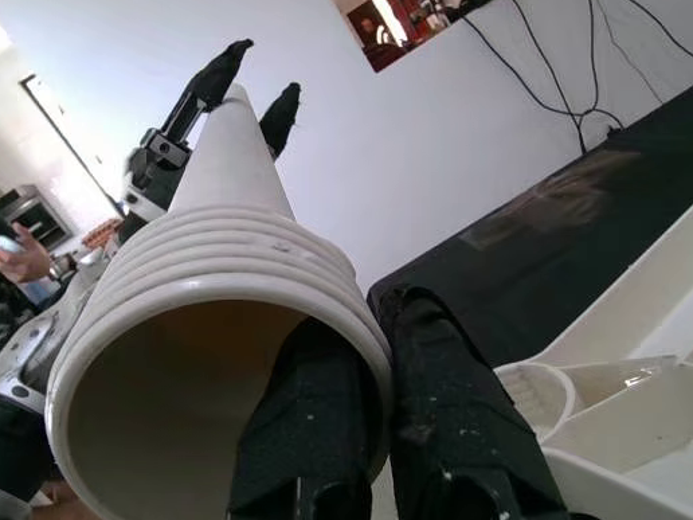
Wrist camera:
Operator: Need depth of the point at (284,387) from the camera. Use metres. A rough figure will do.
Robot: Roughly 0.07m from the viewpoint.
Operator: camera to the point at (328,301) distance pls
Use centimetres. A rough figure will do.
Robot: Roughly 7cm from the viewpoint.
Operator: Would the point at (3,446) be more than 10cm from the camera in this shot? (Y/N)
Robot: Y.
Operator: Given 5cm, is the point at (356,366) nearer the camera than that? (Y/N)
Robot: N.
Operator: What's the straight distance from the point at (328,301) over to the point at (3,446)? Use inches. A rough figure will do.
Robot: Around 10in.
